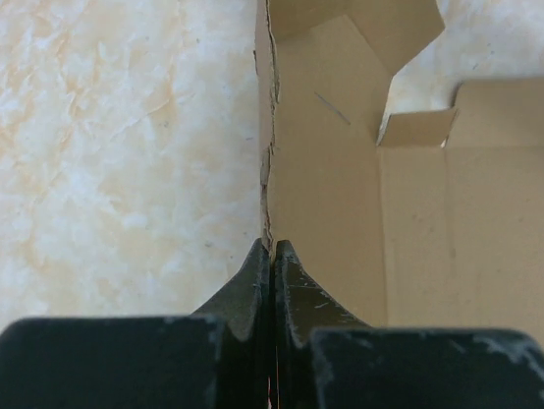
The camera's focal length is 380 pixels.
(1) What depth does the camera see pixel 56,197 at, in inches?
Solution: ~14.9 in
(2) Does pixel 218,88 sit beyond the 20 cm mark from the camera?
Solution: Yep
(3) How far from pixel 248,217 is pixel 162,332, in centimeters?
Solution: ~32.2 cm
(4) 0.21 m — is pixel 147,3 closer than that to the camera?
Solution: Nope
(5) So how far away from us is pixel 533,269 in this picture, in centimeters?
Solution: ~31.5 cm
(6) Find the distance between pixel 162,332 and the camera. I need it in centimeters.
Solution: ~3.3 cm
